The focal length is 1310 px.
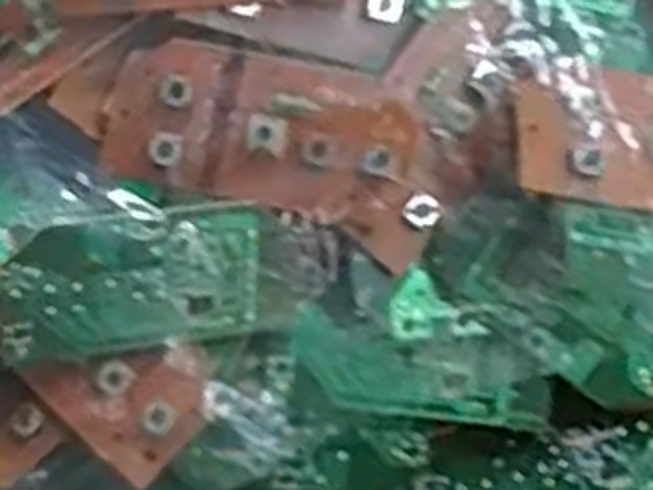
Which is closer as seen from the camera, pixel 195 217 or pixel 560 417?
pixel 195 217

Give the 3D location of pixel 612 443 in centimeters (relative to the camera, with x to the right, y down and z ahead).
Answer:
(6.0, 4.2, 28.6)

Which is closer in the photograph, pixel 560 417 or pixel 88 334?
pixel 88 334

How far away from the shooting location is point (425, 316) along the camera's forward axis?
0.274m

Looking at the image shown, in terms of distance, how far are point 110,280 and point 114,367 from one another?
19 mm

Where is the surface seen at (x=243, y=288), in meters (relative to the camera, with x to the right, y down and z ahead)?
(-0.017, 0.009, 0.265)

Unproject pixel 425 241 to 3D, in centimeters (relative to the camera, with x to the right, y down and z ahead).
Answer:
(2.0, -0.1, 27.3)

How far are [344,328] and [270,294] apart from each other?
1.8 cm

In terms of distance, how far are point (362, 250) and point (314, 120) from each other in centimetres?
2.9

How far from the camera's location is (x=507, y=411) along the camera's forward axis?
0.283 metres

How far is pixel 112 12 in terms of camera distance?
25.7 cm

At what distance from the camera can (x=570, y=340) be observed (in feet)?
0.916

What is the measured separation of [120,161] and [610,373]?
0.112 m

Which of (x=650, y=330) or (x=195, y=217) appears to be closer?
(x=195, y=217)

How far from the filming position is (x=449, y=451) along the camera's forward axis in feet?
0.950

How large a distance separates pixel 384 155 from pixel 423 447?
0.070m

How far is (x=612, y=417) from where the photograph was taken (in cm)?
28.9

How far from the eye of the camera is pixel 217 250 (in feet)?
0.851

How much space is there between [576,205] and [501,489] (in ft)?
0.208

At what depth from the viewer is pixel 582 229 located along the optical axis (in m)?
0.260

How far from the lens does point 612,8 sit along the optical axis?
0.281 meters
